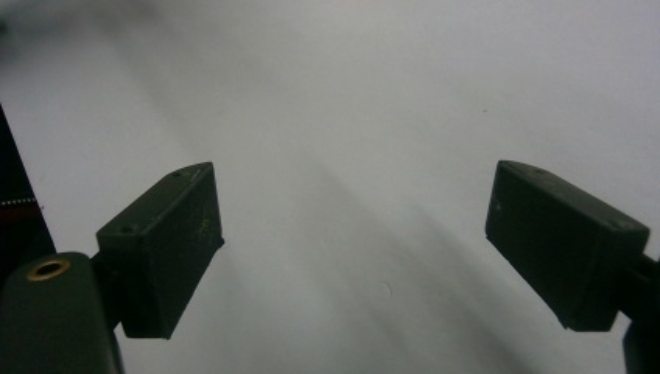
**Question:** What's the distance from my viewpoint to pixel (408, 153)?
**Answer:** 0.149 meters

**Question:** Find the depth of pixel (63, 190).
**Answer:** 0.176 meters

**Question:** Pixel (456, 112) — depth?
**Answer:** 0.153 meters

